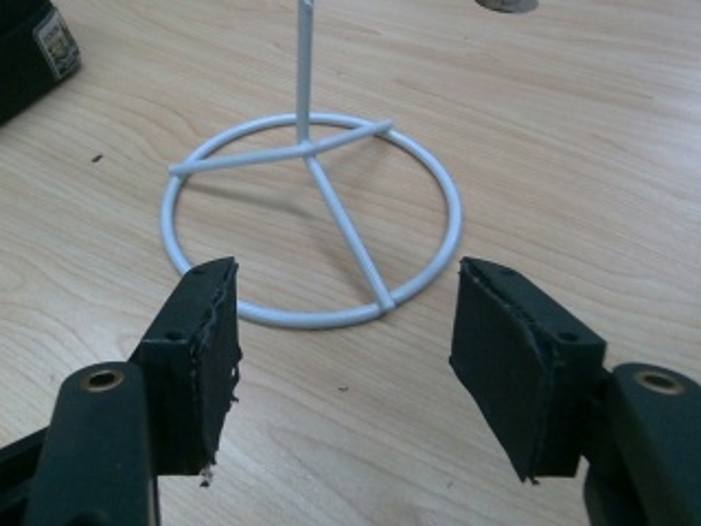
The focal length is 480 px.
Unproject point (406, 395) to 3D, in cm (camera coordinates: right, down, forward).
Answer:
(1.9, 4.5, 16.5)

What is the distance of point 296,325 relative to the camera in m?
0.177

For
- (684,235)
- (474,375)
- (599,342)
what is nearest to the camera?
(599,342)

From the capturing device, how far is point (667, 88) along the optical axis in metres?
0.304

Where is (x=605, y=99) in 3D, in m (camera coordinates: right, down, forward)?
(0.148, -0.096, 0.292)

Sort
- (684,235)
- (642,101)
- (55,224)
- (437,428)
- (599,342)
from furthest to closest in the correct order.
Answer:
(642,101) → (684,235) → (55,224) → (437,428) → (599,342)

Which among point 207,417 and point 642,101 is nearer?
point 207,417

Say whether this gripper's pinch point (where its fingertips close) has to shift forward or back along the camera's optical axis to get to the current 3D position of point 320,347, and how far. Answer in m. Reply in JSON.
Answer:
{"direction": "forward", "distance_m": 0.062}

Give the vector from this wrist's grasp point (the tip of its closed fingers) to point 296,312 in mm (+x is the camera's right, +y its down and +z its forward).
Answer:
(-19, 13, 70)

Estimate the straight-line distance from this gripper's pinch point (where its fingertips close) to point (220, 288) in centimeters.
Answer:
3.4

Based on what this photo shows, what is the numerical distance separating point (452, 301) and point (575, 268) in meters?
0.057

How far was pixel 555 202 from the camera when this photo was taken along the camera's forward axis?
0.232 metres

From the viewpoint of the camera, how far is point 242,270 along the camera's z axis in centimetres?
19.4

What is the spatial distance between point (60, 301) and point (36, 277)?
0.019 metres

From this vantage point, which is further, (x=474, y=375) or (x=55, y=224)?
(x=55, y=224)

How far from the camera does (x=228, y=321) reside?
89 mm

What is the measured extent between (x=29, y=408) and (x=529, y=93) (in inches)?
11.72

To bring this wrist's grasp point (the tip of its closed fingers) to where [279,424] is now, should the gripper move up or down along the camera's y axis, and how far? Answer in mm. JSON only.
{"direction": "down", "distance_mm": 47}

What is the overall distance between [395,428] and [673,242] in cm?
15.4

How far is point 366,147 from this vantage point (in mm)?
250

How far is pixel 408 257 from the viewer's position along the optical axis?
0.669ft

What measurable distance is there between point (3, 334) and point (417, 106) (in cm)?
23.3

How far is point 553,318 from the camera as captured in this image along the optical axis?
0.080 metres

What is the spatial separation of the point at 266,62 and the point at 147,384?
10.95 inches

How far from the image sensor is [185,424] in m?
0.071

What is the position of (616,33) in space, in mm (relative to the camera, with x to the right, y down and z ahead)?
(185, -160, 349)
